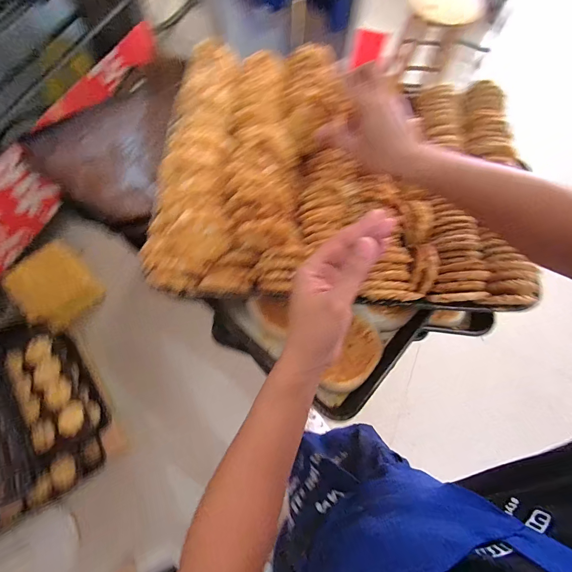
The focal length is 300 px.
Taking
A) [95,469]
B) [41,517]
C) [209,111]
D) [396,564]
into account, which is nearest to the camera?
[396,564]

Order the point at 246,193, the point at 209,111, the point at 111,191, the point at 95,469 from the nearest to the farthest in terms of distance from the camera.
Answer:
the point at 246,193 < the point at 209,111 < the point at 111,191 < the point at 95,469

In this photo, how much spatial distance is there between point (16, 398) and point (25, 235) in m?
0.75

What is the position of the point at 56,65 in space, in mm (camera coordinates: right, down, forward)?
(-999, -962, 1310)

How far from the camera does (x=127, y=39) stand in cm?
145.4

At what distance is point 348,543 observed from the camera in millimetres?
344

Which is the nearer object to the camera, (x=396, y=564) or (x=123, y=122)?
(x=396, y=564)

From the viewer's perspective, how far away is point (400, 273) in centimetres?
42.7

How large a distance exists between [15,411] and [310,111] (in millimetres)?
1141

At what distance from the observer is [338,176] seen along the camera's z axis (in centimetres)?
46.9

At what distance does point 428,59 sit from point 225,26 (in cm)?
95.3

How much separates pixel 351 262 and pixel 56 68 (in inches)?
68.74

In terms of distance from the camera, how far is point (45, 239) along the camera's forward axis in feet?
4.56

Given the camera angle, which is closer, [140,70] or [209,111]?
[209,111]

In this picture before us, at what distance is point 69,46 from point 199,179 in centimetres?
154.1

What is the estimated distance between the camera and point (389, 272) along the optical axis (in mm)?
427

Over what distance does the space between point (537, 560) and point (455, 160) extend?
37.7cm

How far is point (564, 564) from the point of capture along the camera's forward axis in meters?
0.19

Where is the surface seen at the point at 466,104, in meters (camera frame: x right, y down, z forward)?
(0.319, -0.321, 0.533)

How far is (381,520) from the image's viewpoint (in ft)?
1.11

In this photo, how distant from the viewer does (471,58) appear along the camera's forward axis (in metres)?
1.75

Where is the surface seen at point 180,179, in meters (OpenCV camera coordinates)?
(-0.139, -0.140, 0.395)

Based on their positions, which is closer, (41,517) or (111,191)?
(111,191)
